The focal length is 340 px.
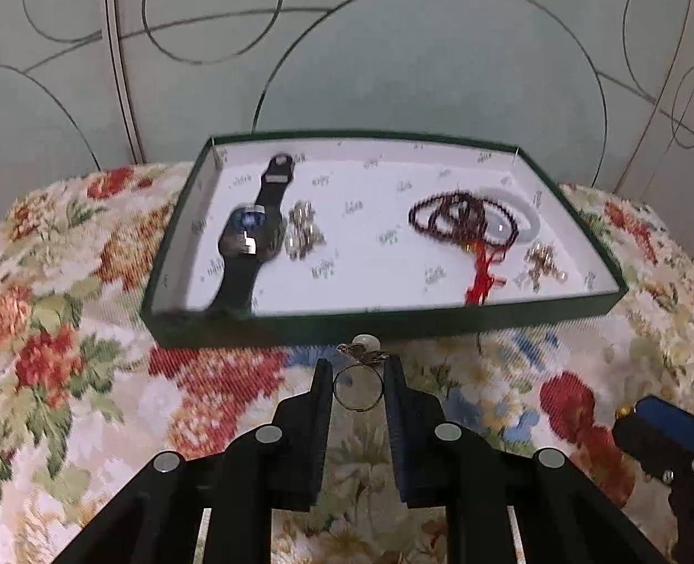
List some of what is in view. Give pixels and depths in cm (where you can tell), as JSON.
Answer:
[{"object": "ring", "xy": [358, 391]}, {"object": "green tray", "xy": [383, 315], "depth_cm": 17.0}]

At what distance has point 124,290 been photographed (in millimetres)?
206

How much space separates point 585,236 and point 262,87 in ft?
1.14

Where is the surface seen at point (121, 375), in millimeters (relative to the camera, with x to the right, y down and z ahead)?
(-136, 55, 165)

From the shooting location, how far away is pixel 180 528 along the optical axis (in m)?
0.05

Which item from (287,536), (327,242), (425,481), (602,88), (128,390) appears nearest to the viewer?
(425,481)

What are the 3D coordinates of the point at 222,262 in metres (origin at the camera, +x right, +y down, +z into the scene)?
(-0.087, -0.013, 0.227)

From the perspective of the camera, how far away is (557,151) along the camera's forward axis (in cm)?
37.8

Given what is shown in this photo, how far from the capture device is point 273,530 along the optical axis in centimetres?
12.4

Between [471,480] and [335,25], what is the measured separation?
360 mm

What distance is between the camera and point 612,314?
0.22 metres

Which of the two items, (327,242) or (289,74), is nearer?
(327,242)

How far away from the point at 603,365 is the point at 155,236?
360mm

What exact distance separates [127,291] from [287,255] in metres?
0.12

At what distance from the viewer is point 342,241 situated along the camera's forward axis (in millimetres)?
248

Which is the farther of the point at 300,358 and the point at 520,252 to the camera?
the point at 520,252

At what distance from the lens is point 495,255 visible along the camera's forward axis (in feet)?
0.82

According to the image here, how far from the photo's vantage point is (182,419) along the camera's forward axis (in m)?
0.15
